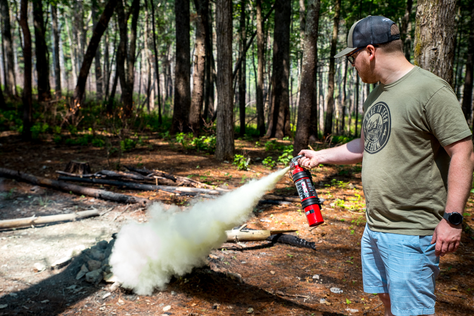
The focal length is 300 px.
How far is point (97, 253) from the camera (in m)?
3.943
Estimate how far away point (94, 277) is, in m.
3.646
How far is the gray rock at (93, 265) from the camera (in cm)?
379.5
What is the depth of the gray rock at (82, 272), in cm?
375.8
